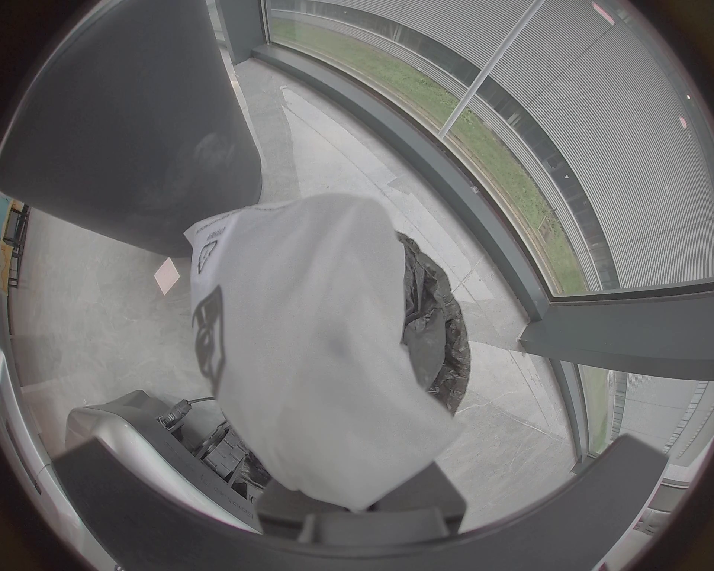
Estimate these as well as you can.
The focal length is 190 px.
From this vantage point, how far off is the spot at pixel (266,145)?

About 38.8 centimeters from the camera.

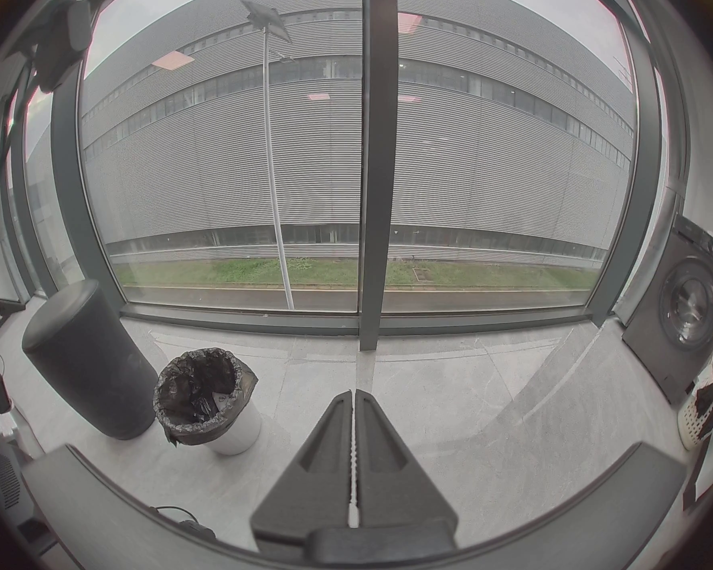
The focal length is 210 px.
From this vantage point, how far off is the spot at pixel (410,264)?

About 76.6 centimeters from the camera.

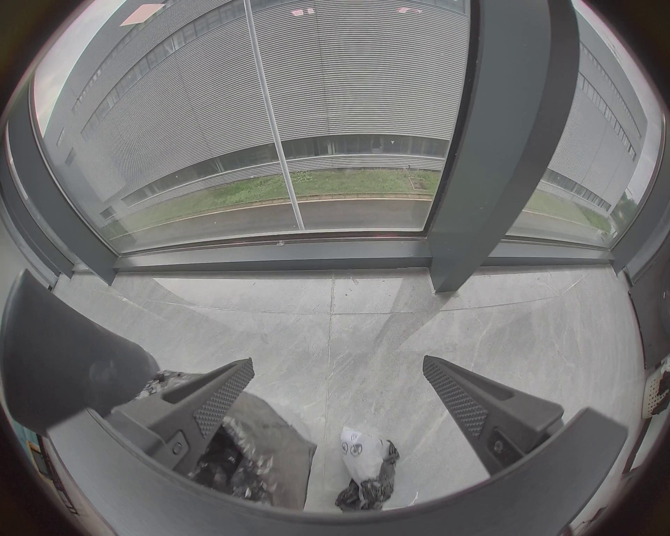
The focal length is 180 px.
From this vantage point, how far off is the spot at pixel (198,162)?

About 30.6 centimeters from the camera.

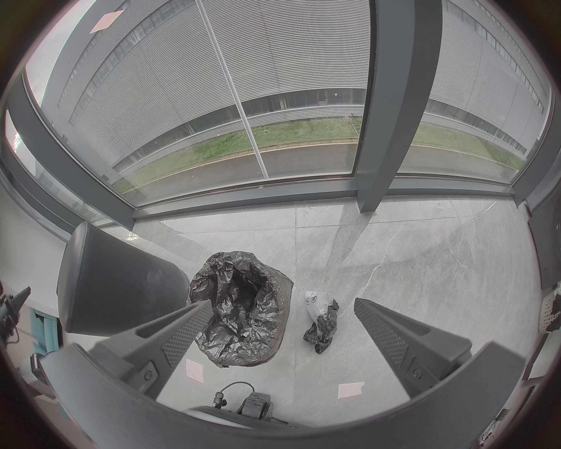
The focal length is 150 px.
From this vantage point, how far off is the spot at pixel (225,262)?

About 32.2 centimeters from the camera.

